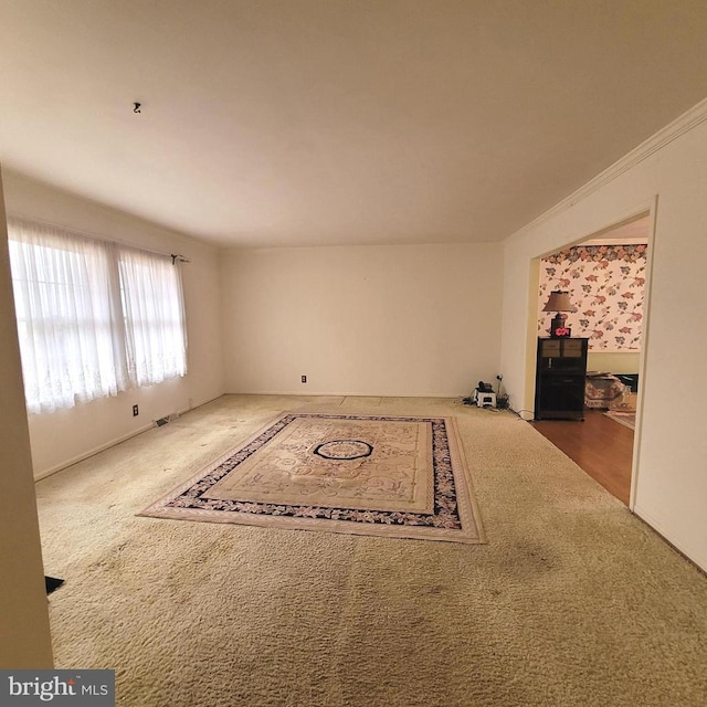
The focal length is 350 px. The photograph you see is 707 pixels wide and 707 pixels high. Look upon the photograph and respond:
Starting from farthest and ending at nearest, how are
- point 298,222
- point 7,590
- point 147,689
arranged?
point 298,222, point 147,689, point 7,590

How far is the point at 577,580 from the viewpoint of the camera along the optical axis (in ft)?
5.55

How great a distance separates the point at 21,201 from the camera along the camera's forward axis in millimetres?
2660

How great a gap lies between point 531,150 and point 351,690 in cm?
291

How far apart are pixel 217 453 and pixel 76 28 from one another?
2957 mm

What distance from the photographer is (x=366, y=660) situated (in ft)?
4.32

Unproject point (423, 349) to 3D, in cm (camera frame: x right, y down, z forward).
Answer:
(110, -6, 545)

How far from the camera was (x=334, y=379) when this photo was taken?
569cm

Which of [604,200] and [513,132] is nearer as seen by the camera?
[513,132]

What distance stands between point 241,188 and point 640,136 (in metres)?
2.75

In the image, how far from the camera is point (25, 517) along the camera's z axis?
0.86 meters

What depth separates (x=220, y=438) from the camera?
3.72 m

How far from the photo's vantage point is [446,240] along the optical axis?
5023 mm

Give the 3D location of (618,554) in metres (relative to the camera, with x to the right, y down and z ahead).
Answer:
(1.42, 1.08, 1.88)

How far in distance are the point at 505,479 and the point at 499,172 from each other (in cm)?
234

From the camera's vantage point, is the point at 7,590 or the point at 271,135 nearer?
the point at 7,590

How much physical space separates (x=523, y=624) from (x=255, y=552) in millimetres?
1332

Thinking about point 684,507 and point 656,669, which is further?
point 684,507

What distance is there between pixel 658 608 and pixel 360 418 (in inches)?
123

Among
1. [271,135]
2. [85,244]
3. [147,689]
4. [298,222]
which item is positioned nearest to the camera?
[147,689]

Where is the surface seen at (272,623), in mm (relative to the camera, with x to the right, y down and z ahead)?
(-344, 1144, 1477)

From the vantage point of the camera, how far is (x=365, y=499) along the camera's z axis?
2465 mm

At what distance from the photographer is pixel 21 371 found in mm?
833
